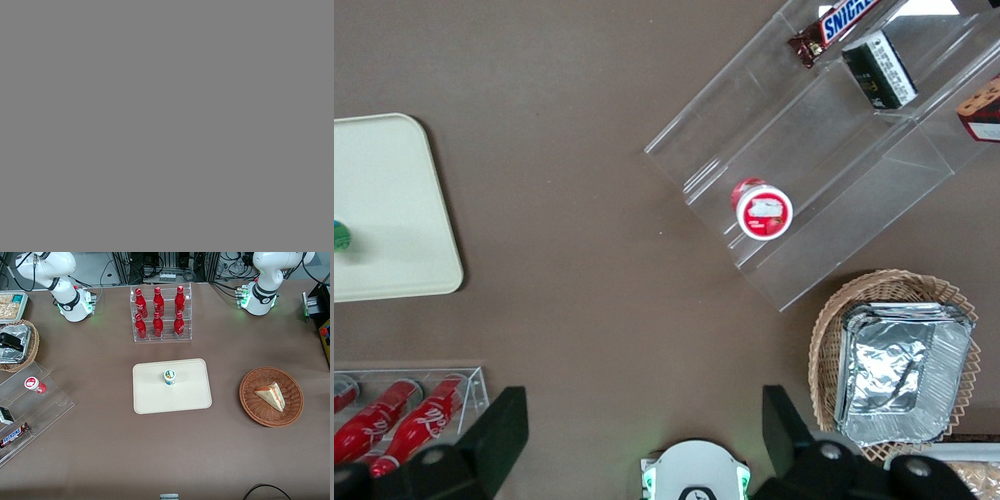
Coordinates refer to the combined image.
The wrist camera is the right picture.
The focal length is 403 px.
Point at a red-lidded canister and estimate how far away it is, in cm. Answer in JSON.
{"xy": [763, 211], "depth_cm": 39.9}
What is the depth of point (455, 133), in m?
0.552
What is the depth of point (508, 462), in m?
0.123
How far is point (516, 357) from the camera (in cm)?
66.0
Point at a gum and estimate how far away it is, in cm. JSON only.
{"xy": [339, 238], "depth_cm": 58.6}
